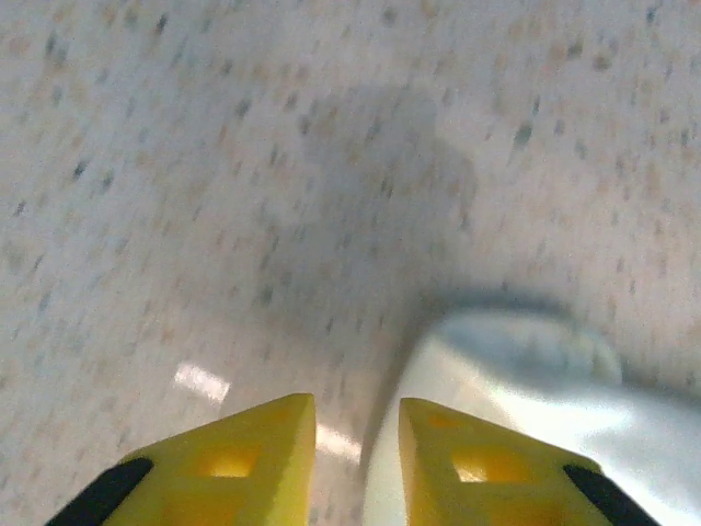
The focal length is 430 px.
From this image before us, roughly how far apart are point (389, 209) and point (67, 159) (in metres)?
0.07

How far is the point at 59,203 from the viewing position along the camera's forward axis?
0.328 ft

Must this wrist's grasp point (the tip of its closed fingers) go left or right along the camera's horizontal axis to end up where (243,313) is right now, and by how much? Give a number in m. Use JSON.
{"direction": "left", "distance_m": 0.028}

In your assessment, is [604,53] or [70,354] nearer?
[604,53]

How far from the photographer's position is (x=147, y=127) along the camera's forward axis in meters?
0.10

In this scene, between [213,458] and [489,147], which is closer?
[213,458]

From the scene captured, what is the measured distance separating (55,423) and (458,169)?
125 mm

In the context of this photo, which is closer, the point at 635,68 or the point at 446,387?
the point at 635,68

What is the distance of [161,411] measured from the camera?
11.4 cm

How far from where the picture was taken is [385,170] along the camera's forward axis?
96 mm

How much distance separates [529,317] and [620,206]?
32mm

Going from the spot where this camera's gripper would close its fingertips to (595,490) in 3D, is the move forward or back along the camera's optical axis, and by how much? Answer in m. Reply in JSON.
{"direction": "back", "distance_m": 0.035}

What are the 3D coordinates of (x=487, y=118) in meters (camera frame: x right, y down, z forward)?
(0.030, -0.031, 0.092)

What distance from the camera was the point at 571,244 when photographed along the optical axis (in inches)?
3.89

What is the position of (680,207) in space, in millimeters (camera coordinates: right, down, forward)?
(75, -12, 96)

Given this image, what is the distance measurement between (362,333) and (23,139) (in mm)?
90

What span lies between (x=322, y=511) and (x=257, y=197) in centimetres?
9.0

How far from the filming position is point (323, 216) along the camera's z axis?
0.324ft

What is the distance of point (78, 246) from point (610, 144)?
12.5 centimetres

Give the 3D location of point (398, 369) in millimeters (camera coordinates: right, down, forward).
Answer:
(12, 27, 108)

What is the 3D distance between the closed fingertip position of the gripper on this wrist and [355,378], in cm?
1.7

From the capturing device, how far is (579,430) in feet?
0.36

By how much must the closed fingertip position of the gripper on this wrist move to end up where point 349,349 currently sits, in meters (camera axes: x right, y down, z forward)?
(-0.001, -0.012, 0.014)

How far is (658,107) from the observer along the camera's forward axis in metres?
0.09

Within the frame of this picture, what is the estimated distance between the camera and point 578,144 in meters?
0.09
